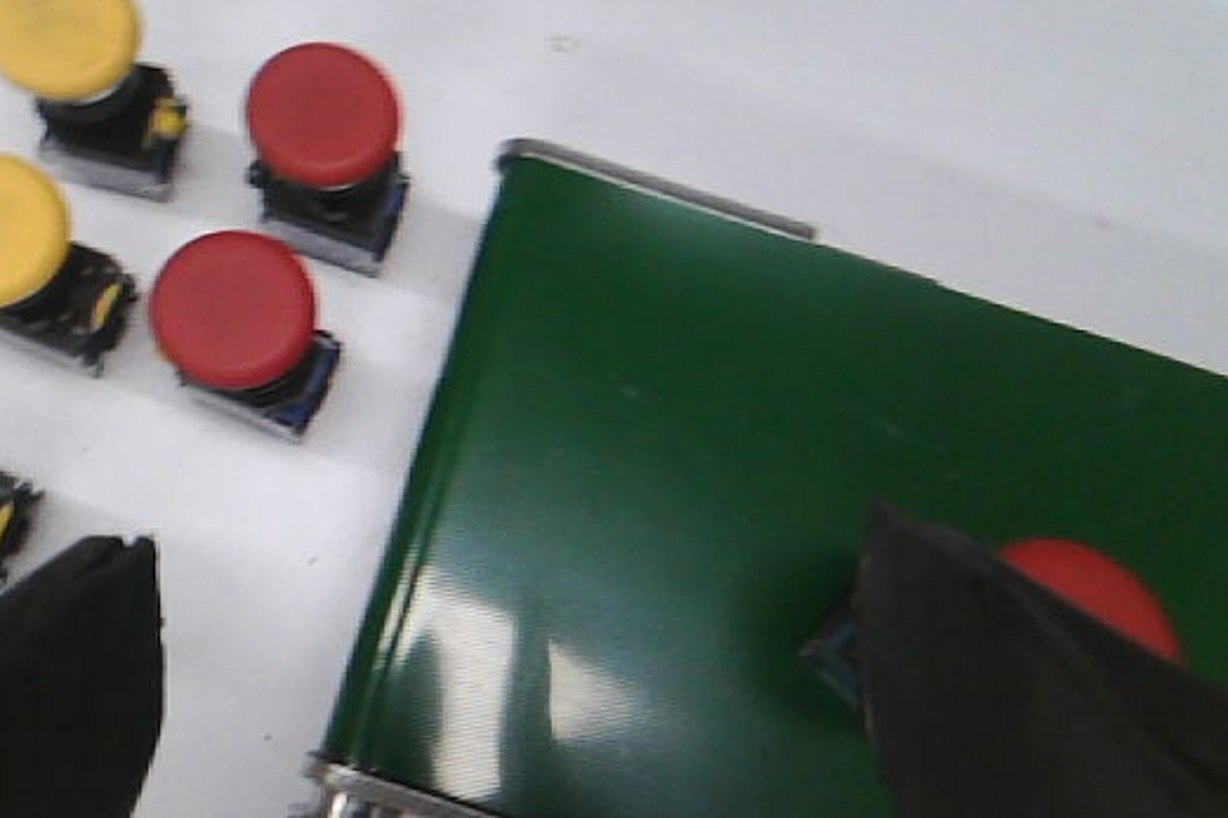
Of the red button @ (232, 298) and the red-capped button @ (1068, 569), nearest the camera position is the red-capped button.
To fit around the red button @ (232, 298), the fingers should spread 3.6 centimetres.
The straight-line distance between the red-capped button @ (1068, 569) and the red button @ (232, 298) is 18.0 centimetres.
